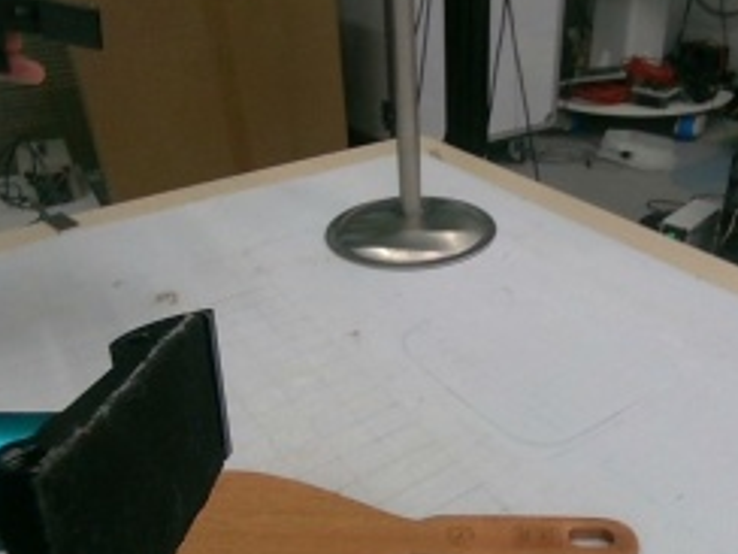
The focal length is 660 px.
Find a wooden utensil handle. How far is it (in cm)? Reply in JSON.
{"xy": [548, 543], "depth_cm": 28.3}
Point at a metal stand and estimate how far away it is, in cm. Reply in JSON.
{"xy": [400, 231], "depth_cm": 56.1}
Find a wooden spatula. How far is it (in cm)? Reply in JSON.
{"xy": [285, 537], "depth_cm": 28.9}
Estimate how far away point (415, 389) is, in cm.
38.9
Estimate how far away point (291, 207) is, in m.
0.63
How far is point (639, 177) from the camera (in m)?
2.47
